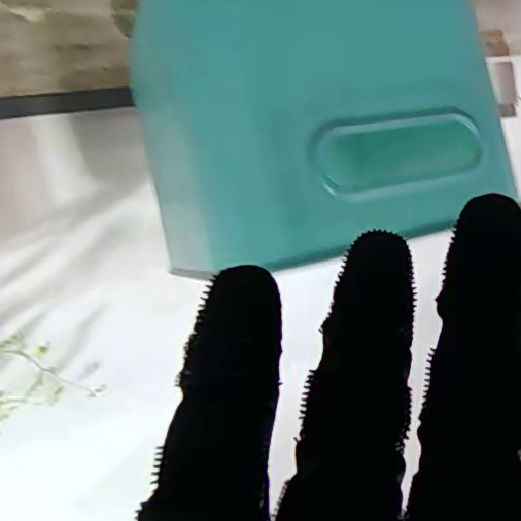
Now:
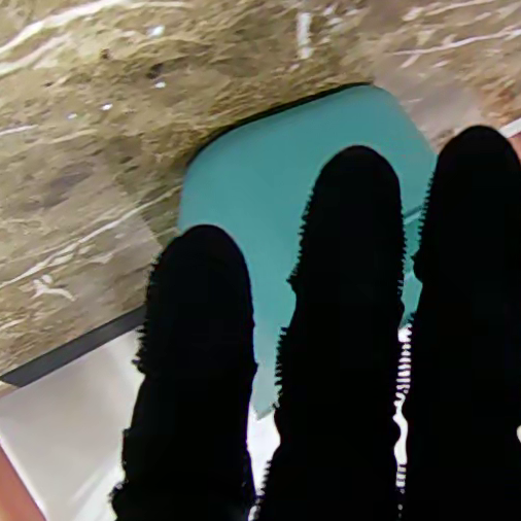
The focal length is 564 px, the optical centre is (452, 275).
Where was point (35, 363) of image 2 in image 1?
out of view
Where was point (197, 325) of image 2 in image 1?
moved
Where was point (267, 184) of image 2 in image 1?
[258, 1]
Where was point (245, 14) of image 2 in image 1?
out of view
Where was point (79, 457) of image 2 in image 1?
out of view
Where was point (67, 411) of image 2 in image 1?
out of view
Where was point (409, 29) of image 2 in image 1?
out of view
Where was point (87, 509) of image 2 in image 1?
out of view
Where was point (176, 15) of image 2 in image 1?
out of view
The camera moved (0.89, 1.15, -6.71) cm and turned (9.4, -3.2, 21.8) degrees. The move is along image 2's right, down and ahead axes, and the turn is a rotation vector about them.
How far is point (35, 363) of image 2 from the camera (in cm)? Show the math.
Same point in image 1: out of view, so can't triangulate
Depth ≈ 50.3 cm
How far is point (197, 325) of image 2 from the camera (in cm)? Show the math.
Same point in image 1: it moved, so can't triangulate
Depth ≈ 10.5 cm
